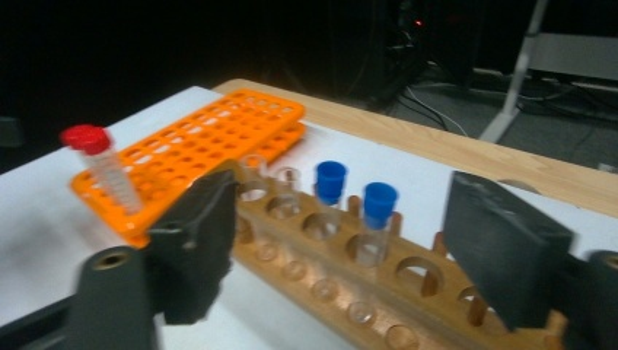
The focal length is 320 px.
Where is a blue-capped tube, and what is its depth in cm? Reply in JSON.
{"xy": [381, 193], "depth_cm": 15.0}
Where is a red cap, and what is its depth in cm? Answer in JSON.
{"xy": [85, 137], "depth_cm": 21.8}
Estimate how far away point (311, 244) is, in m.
0.176
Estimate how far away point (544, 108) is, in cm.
154.4
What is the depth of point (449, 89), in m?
1.827
